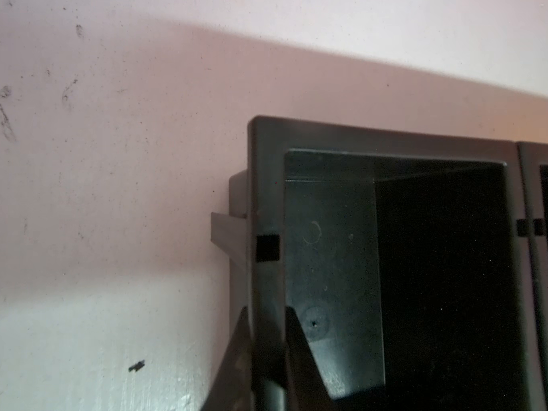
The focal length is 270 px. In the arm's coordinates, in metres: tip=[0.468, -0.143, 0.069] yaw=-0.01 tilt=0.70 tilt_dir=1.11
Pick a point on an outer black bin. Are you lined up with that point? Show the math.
Outer black bin: pixel (377, 240)
Going straight down, the gripper lands at: (261, 328)
Gap right in the picture: about 0.098 m
Gap up in the picture: about 0.021 m
Picture right, in the arm's axes = (cos(yaw), sin(yaw)) = (cos(-0.01), sin(-0.01)) = (1.000, -0.010)
Picture up, in the arm's axes = (-sin(yaw), cos(yaw)) = (0.010, 1.000)
Move = gap right * picture right + gap up * picture up = 0.098 * (1.000, -0.010) + 0.021 * (0.010, 1.000) = (0.098, 0.020) m
Target = tip + move = (0.468, -0.143) + (0.098, 0.020) = (0.566, -0.123) m
Distance to move = sqrt(0.098^2 + 0.020^2) = 0.100 m
Lined up (within 0.02 m)? 0.100 >= 0.02, so no
